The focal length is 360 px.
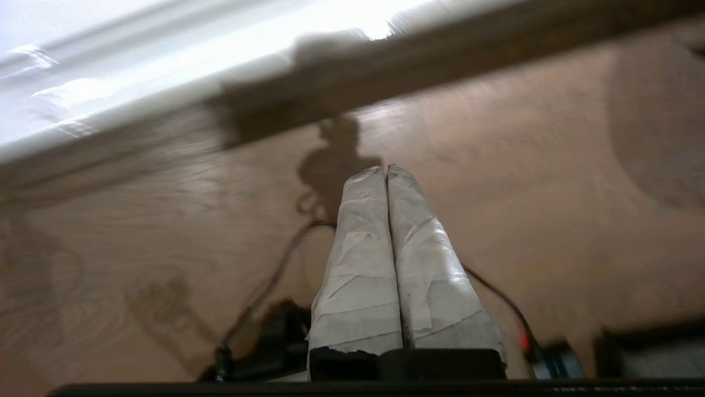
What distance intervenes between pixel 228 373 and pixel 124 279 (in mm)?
389

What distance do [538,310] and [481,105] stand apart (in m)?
0.477

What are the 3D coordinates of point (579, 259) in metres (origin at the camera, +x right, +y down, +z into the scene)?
(0.481, 0.127, 0.761)

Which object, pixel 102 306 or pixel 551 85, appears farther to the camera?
pixel 102 306

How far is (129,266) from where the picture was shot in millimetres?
782

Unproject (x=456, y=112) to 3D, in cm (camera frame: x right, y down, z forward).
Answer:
(19.3, -16.6, 67.5)

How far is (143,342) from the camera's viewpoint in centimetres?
83.9

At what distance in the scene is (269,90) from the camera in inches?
26.25

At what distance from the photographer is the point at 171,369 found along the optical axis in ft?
2.818

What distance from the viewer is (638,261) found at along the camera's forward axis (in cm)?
76.0

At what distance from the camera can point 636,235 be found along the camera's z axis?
2.438 feet

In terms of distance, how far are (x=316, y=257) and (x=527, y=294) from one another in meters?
0.472

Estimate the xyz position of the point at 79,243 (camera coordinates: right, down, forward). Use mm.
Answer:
(-600, 94, 770)

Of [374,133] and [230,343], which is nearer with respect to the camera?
[374,133]

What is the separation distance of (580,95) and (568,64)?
64mm

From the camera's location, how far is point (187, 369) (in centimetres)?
85.8

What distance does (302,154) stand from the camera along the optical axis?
70.2cm

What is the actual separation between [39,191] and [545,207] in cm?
105.1

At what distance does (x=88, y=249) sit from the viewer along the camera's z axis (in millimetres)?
773

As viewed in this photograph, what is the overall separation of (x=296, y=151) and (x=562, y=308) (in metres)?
0.676
